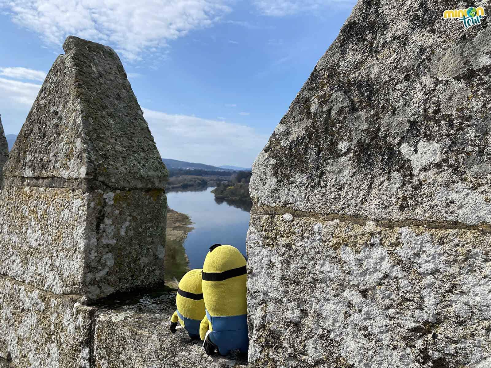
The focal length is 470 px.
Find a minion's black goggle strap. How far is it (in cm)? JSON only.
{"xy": [224, 274], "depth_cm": 113.0}
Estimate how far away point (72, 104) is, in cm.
119.9
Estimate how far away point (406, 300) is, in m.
1.095
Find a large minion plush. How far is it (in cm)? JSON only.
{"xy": [225, 300], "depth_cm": 112.9}
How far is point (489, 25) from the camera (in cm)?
108.9
